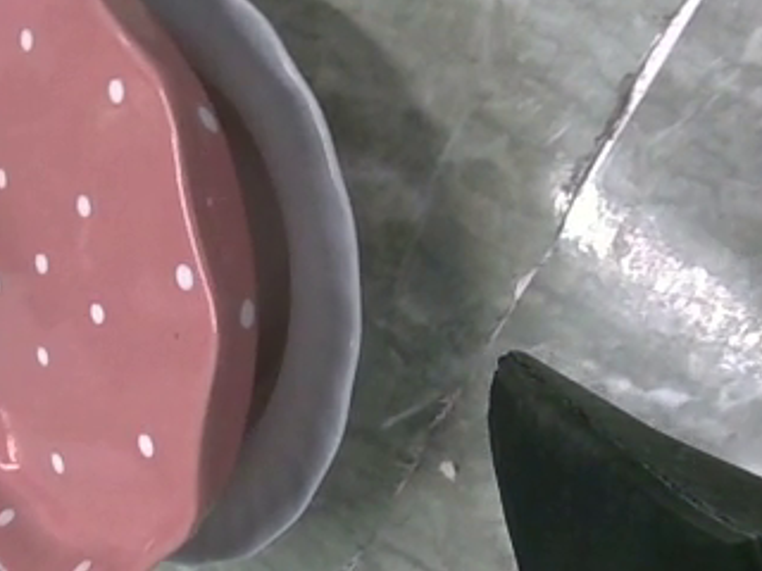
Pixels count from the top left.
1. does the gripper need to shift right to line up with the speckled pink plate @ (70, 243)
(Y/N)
N.
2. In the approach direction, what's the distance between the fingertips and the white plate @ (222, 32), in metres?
About 0.115 metres.
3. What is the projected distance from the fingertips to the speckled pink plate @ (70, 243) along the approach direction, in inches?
About 3.4 inches.
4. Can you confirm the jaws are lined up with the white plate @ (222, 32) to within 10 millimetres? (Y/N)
N.
